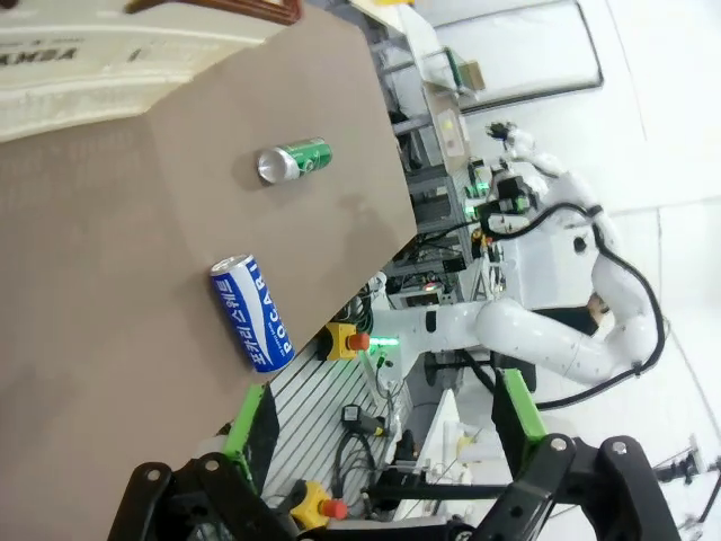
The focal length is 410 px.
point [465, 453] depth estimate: 1.23 meters
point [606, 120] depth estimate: 3.32 meters
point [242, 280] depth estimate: 0.41 meters
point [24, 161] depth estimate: 0.24 meters
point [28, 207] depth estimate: 0.24 meters
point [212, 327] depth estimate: 0.42 meters
